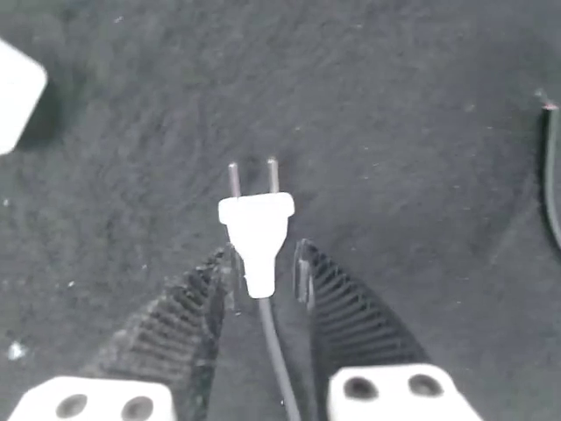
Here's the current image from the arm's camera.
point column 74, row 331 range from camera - 145 mm
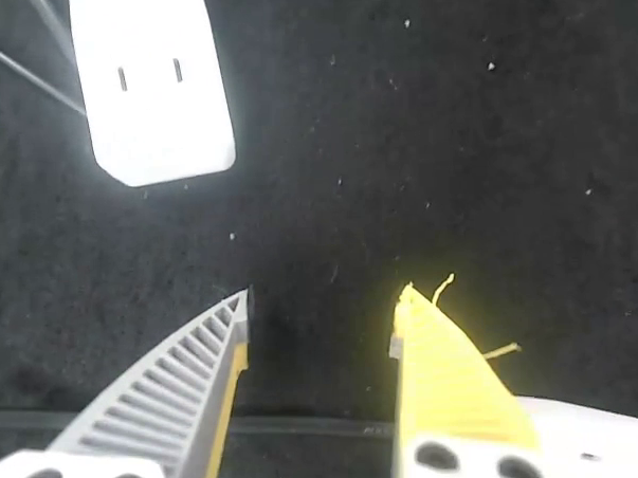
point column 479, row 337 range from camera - 142 mm
